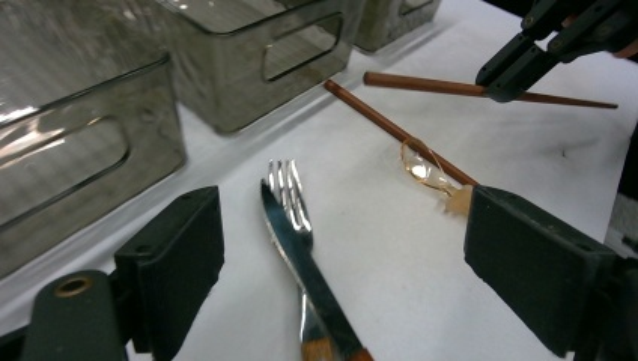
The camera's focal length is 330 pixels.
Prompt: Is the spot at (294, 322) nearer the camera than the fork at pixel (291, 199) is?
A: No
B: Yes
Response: B

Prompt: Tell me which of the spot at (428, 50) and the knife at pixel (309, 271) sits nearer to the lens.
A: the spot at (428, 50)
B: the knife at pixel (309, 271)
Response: B

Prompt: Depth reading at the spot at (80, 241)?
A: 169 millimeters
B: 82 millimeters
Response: A

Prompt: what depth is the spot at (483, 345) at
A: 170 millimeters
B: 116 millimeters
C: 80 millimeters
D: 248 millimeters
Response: A

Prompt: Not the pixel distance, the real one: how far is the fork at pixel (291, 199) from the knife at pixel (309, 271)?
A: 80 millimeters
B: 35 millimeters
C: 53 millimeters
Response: C

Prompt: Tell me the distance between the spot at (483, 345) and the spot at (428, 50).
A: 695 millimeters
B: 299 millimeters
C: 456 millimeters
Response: B

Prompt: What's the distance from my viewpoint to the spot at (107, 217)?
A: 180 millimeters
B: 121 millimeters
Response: A

